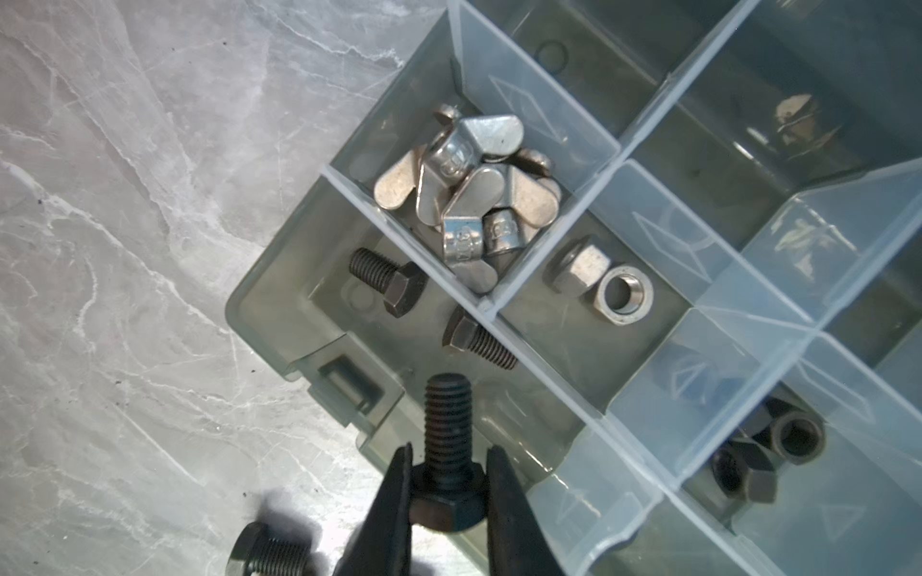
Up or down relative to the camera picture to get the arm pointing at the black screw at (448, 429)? up
